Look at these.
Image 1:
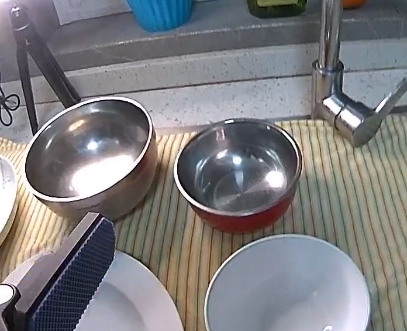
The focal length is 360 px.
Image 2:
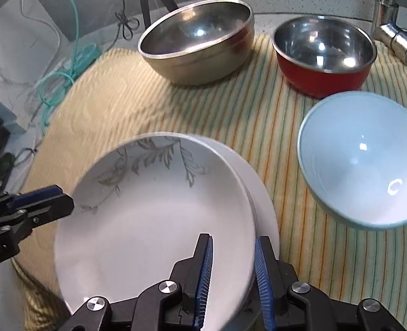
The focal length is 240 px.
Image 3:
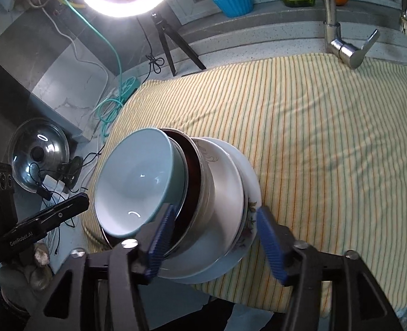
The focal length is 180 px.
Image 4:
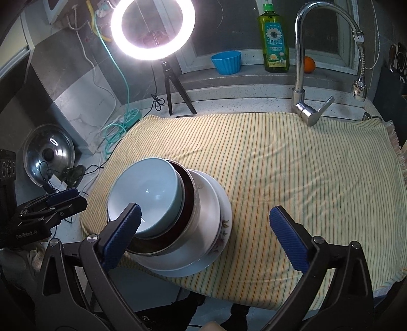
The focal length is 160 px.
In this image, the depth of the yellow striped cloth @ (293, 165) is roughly 27.1 centimeters.
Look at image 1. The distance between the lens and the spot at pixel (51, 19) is 57.6 centimeters.
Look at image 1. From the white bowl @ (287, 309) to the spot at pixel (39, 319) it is 22.2 centimeters.
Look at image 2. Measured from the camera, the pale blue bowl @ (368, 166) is 16.4 centimeters away.
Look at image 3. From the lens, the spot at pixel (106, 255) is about 7.2 centimeters away.
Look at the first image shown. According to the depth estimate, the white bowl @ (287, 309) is 25.7 centimeters from the camera.
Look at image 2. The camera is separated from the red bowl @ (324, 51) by 22.6 centimeters.
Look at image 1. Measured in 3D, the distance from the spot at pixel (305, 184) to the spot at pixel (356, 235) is 7.4 centimeters.
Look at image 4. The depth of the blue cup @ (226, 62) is 44.1 centimeters.
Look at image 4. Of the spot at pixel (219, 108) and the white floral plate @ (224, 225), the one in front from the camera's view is the white floral plate @ (224, 225).
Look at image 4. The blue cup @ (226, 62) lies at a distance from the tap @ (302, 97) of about 27.1 centimeters.
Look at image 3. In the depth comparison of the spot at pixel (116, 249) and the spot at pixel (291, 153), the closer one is the spot at pixel (116, 249).
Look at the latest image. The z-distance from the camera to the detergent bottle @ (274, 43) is 34.0 centimeters.
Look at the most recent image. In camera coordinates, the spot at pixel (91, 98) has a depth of 54.0 centimeters.
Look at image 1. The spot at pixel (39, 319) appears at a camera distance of 7.3 centimeters.
